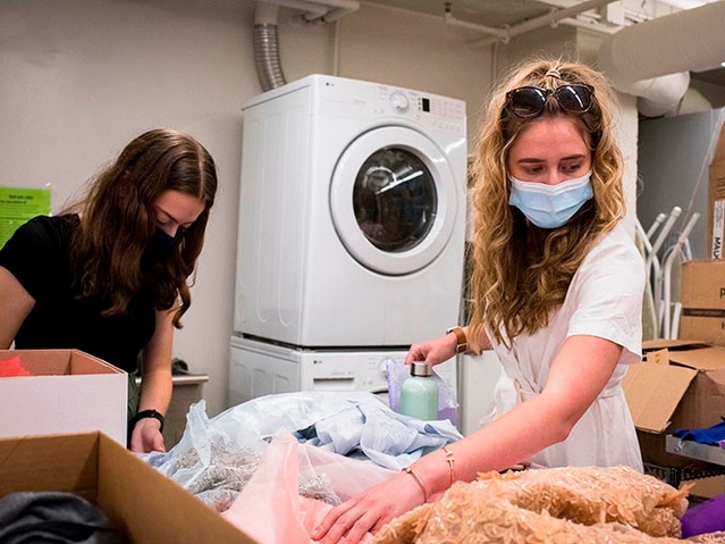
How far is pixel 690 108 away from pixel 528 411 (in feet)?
13.5

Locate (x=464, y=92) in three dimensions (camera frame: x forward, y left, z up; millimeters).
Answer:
(3980, -533, 936)

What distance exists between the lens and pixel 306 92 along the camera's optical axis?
283 cm

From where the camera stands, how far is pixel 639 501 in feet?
2.41

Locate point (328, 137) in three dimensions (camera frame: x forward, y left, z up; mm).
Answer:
(2832, 126, 496)

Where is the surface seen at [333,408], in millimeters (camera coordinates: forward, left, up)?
(1363, 53, -243)

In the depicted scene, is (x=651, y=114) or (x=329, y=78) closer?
(x=329, y=78)

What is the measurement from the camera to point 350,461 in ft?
3.73

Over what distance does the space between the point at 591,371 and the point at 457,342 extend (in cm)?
57

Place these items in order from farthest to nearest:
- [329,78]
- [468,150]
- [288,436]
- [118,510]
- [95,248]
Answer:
1. [468,150]
2. [329,78]
3. [95,248]
4. [288,436]
5. [118,510]

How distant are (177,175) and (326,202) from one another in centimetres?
117

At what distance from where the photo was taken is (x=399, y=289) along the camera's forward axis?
2977 millimetres

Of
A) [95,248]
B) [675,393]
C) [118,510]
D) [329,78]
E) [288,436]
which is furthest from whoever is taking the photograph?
[329,78]

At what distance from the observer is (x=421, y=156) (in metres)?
3.06

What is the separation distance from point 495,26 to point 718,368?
2.27 meters

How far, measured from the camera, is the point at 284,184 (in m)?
2.96

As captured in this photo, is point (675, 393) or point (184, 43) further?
point (184, 43)

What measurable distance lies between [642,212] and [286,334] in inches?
95.4

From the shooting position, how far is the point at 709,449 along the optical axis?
179 centimetres

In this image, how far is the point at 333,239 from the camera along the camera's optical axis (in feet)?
9.32

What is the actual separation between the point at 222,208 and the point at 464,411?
136 centimetres

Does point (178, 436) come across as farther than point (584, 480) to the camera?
Yes

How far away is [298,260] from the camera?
9.30 feet
